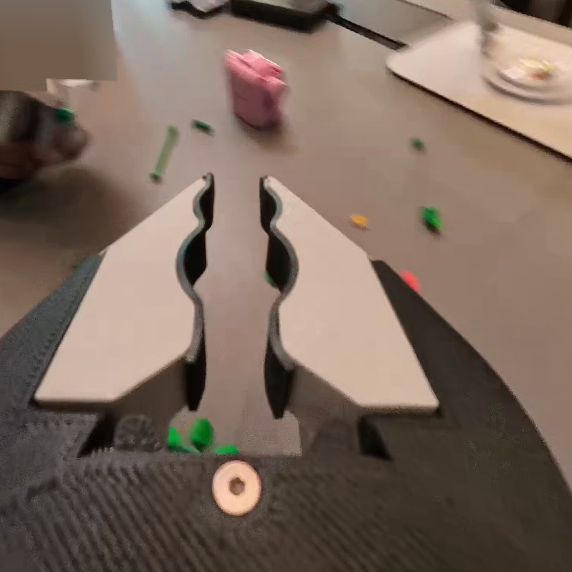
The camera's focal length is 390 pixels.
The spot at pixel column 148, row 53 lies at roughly 41.4 centimetres from the camera.
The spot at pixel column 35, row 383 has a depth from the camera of 6.5 centimetres.
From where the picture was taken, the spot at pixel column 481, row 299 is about 25.1 centimetres away.
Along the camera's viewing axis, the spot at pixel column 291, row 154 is 31.7 centimetres out.
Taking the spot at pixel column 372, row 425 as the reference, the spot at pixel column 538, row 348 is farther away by 16.7 centimetres.
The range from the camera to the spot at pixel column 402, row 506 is 5.6 centimetres.
